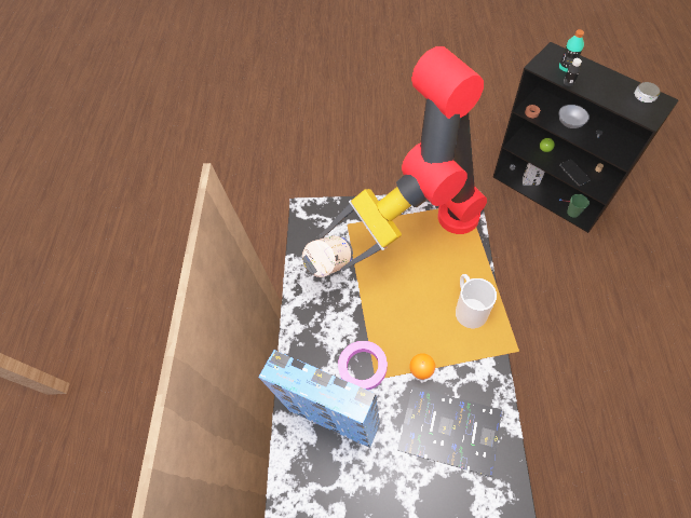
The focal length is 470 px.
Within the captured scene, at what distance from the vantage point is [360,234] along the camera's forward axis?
1.32 meters

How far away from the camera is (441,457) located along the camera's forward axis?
3.308 ft

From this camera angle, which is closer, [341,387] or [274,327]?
[341,387]

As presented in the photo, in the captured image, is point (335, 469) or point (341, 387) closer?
point (341, 387)

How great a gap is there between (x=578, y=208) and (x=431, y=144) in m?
1.68

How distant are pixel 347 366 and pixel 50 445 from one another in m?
1.56

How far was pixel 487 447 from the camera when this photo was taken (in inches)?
39.66

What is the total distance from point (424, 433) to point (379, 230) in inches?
18.27

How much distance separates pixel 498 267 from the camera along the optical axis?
7.278 feet

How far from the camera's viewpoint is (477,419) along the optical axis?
3.406ft

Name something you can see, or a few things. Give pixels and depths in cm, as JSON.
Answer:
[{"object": "book", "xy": [450, 431], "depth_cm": 103.2}, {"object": "jar", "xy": [326, 256], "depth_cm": 100.5}, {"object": "mug", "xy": [475, 298], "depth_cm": 117.9}]

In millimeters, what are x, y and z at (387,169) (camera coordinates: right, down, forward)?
(231, -490, 2573)

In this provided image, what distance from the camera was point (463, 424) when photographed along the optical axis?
103.6 cm

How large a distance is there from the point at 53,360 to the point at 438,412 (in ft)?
6.16

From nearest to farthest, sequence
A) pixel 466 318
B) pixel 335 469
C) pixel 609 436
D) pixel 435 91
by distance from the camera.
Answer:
pixel 435 91 → pixel 335 469 → pixel 466 318 → pixel 609 436

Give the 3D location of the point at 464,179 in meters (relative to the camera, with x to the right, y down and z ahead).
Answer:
(0.237, -0.157, 0.913)

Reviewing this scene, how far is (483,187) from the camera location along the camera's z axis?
2460mm

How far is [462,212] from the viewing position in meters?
1.19
